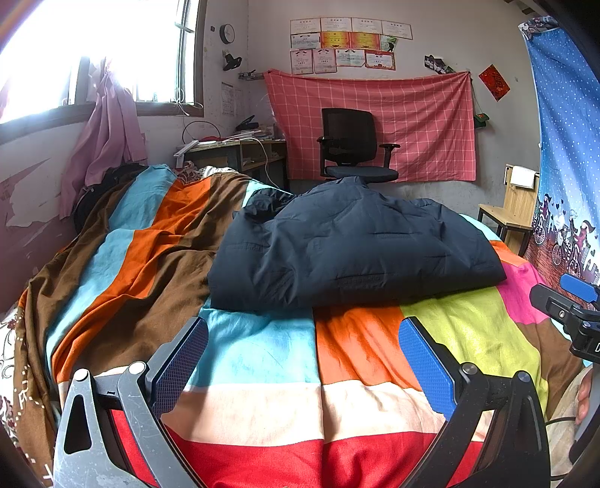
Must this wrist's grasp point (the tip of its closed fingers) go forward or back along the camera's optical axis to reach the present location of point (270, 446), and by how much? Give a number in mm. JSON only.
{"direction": "forward", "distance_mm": 39}

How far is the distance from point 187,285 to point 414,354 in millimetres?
351

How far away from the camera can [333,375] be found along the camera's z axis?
256 mm

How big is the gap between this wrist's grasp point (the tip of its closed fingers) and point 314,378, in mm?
165

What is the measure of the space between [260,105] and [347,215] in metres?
1.891

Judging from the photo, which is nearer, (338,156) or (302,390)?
(302,390)

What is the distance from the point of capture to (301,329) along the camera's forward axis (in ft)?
1.080

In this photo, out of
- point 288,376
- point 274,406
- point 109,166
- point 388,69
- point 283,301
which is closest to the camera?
point 274,406

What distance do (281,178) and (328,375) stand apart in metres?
1.997

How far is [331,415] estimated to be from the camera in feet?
0.659

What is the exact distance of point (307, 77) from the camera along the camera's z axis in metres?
1.544

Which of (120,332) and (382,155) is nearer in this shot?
(120,332)

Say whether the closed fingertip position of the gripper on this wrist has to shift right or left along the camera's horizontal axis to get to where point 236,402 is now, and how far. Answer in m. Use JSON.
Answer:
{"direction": "left", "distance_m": 0.072}

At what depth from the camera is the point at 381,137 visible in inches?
67.28

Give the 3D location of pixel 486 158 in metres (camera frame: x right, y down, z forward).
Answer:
(1.807, -0.906, 1.556)

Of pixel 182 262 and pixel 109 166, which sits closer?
pixel 182 262

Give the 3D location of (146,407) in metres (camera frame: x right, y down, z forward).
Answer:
(-0.048, 0.049, 0.048)

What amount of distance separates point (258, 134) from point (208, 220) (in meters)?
1.211

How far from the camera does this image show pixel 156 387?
6.1 cm

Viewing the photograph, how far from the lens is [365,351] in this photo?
286 millimetres

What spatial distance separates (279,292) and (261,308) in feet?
0.129

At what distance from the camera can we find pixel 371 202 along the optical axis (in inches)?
14.59

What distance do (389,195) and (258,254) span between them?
1.911 m

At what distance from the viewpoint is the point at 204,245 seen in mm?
523

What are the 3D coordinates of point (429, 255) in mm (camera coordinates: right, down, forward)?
(191, 4, 305)

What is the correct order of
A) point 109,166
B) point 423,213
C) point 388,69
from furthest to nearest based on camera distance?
1. point 388,69
2. point 109,166
3. point 423,213

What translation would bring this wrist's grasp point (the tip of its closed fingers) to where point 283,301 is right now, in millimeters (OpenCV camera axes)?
(-22, 33, 184)
